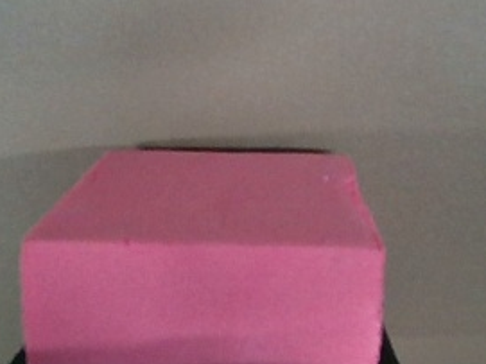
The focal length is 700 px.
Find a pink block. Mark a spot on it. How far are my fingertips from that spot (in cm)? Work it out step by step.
Where the fingertips would meet: pixel (216, 352), depth ≈ 16.4 cm
Pink block: pixel (205, 284), depth ≈ 11.3 cm
Forward = object depth - fingertip depth = 11.3 - 16.4 = -5.1 cm
Right of the fingertips ≈ 0.1 cm
Down from the fingertips ≈ -3.1 cm
Total distance = √(forward² + right² + down²) = √((-5.1)² + 0.1² + (-3.1)²) = 6.0 cm
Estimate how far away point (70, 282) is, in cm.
11.3
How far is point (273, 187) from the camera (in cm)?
14.3
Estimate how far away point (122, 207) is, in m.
0.13
